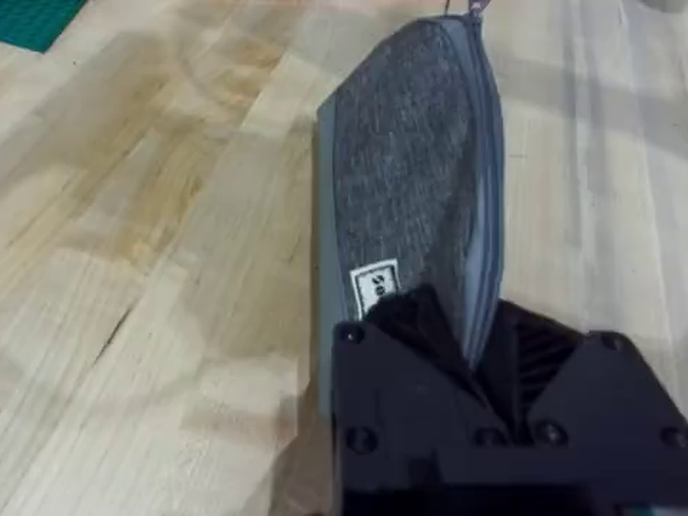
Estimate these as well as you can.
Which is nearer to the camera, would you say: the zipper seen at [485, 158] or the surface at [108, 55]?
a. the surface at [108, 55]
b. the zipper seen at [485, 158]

b

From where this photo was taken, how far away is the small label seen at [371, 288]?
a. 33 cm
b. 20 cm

b

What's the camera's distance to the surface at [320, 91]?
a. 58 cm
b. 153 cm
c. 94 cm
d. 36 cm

d

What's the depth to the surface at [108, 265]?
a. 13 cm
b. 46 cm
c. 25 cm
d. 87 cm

c

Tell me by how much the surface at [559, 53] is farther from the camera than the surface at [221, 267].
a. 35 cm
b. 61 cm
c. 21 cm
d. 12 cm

c

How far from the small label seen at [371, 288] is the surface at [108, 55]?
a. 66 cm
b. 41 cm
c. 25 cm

c

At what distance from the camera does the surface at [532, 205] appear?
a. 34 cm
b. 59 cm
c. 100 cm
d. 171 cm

a

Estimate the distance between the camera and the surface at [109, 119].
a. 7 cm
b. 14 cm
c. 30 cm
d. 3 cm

c

